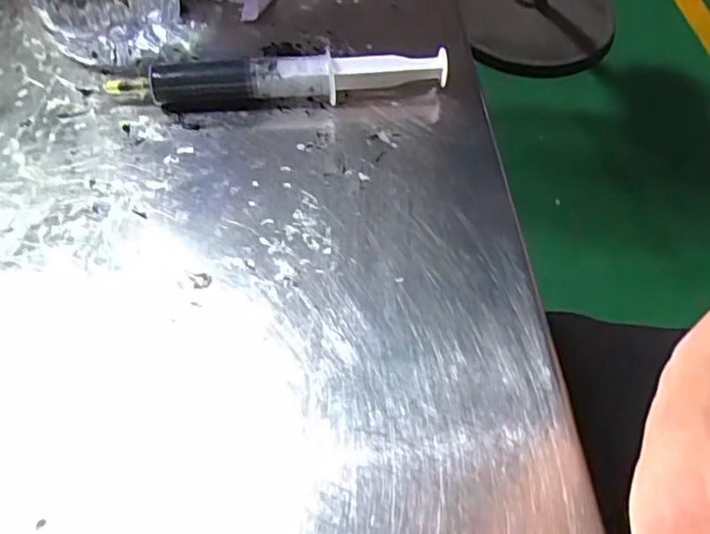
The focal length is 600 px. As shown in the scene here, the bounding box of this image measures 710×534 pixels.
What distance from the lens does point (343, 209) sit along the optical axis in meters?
0.239

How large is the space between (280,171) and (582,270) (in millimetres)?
1075

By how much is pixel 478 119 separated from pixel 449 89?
19 millimetres

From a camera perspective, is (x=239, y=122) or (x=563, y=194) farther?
(x=563, y=194)

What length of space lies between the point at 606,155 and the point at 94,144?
132.0 centimetres

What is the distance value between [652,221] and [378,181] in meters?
1.150

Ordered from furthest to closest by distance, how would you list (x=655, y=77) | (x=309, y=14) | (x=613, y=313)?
(x=655, y=77), (x=613, y=313), (x=309, y=14)

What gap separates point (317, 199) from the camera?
0.241 meters

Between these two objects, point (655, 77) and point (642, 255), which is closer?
point (642, 255)

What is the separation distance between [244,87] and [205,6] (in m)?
0.070

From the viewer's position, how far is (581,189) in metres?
1.317

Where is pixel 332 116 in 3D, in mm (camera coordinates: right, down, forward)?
(-10, -66, 264)

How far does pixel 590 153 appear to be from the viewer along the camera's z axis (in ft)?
4.521

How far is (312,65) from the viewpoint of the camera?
255 millimetres

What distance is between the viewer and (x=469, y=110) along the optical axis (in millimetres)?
265

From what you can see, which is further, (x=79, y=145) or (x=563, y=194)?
(x=563, y=194)

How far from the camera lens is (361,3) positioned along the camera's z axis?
0.305 metres

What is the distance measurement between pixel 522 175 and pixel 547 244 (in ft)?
0.629

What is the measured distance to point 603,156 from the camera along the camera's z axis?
136.4cm

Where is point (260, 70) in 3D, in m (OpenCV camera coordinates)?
(-0.039, -0.082, 0.254)

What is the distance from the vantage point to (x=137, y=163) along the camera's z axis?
9.74 inches

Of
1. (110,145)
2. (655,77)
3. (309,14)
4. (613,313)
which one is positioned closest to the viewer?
(110,145)

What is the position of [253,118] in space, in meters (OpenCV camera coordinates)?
(-0.044, -0.065, 0.264)
